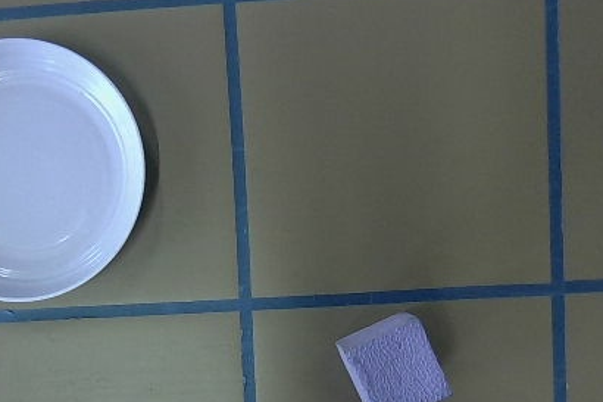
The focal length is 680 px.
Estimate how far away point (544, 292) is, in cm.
52.4
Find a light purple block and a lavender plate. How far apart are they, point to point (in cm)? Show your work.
Light purple block: pixel (393, 368), depth: about 47.2 cm
Lavender plate: pixel (18, 168), depth: about 53.9 cm
Difference across the image: about 31.8 cm
Depth difference = 53.9 - 47.2 = 6.7 cm
Distance = sqrt(difference across the image^2 + depth difference^2) = sqrt(31.8^2 + 6.7^2) = 32.5 cm
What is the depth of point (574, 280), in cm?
52.2
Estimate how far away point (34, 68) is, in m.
0.527
